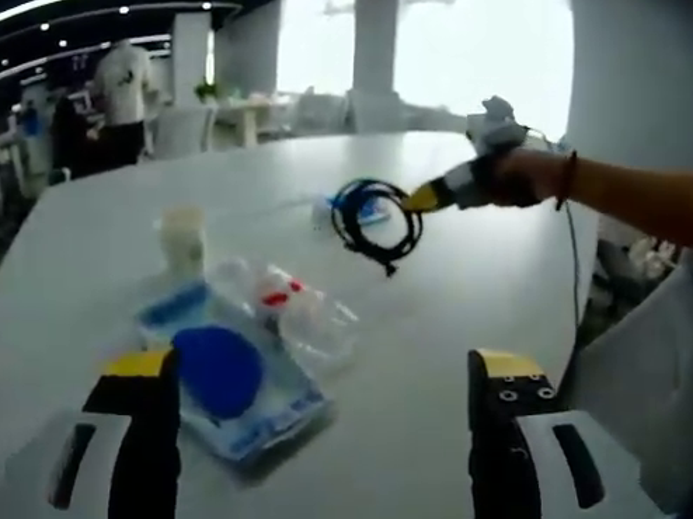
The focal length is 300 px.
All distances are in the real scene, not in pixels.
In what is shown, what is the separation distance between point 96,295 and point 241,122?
12.397 feet

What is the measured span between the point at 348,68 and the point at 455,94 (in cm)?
144.4

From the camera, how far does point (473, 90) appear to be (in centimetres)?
203.7

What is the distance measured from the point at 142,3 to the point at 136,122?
3404 mm

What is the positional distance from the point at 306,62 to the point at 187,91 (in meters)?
2.549

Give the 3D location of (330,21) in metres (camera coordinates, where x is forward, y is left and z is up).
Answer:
(2.820, 0.133, 2.916)

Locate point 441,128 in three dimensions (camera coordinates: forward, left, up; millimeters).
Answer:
(2401, -876, 1151)

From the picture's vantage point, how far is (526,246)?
531 millimetres

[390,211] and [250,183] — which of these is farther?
[250,183]

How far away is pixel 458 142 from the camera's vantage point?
62.28 inches

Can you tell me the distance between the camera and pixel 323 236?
0.493 m

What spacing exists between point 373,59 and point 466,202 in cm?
304.0

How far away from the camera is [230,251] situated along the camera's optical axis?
0.428 metres

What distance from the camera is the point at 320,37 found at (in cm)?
302.3

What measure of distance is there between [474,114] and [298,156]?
2.336 ft

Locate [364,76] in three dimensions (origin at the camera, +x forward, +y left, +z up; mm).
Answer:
(2781, -227, 1959)

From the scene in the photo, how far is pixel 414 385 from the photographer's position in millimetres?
265

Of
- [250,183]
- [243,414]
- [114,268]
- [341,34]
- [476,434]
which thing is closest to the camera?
[476,434]

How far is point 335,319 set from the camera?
331mm

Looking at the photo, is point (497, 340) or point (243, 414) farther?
point (497, 340)

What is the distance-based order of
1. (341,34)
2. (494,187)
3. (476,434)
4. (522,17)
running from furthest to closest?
1. (341,34)
2. (522,17)
3. (494,187)
4. (476,434)

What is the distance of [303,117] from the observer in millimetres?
2492
